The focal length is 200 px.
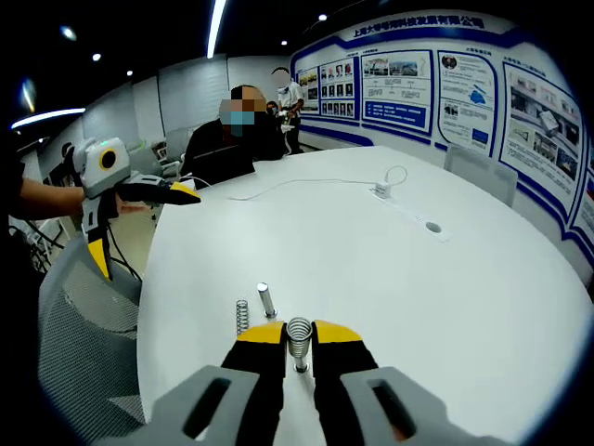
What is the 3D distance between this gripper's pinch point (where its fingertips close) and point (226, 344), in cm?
13.9

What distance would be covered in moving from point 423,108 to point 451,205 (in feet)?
6.268

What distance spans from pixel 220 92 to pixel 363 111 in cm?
323.9

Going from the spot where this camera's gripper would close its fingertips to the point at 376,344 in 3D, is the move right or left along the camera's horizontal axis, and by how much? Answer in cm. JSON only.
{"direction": "right", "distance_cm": 8.5}

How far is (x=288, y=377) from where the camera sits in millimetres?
165

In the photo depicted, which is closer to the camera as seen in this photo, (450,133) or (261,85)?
(450,133)

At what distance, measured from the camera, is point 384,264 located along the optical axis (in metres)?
0.295

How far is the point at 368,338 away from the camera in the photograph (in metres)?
0.197

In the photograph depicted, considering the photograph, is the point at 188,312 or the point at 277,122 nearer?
the point at 188,312

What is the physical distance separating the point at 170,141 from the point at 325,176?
3378 mm

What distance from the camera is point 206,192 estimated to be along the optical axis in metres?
0.570

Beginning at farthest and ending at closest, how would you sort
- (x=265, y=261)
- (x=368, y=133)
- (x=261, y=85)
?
(x=261, y=85), (x=368, y=133), (x=265, y=261)

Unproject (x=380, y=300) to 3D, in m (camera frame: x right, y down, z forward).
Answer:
(0.110, 0.096, 0.240)

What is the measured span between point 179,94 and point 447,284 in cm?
505.6

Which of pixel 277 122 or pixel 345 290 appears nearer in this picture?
pixel 345 290

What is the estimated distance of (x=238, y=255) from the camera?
32.7cm

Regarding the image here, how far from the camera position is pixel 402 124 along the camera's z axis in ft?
6.262

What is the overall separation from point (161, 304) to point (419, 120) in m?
2.517

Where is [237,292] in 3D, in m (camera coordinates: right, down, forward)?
(-0.092, 0.089, 0.263)

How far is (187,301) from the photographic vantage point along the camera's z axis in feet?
0.802

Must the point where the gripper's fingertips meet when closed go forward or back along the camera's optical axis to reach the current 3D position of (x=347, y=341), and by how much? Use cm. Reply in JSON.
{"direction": "back", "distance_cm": 4.8}

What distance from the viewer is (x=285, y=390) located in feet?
0.499

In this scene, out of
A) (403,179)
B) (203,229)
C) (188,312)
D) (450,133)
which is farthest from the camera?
(450,133)

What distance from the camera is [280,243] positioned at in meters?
0.349

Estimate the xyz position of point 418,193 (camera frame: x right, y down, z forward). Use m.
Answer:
(0.355, -0.110, 0.507)

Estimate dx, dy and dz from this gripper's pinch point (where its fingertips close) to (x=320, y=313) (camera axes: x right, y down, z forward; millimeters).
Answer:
(22, 44, 107)

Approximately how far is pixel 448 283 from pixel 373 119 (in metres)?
2.738
